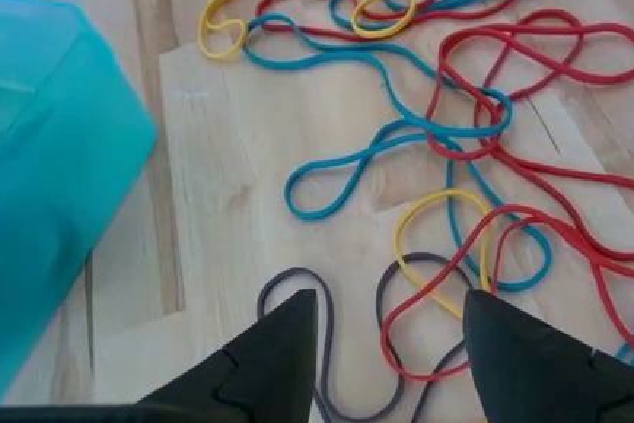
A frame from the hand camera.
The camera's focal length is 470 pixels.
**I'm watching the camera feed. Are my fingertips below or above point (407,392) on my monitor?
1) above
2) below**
1)

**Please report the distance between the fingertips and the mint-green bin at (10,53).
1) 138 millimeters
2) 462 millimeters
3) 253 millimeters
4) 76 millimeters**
3)

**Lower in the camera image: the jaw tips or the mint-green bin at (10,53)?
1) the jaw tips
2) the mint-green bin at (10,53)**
1)

